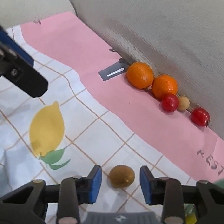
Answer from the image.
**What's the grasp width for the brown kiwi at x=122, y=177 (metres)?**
Around 0.030 m, I'd say.

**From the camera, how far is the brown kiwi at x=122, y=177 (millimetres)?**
The camera is 193 mm from the brown kiwi at x=122, y=177.

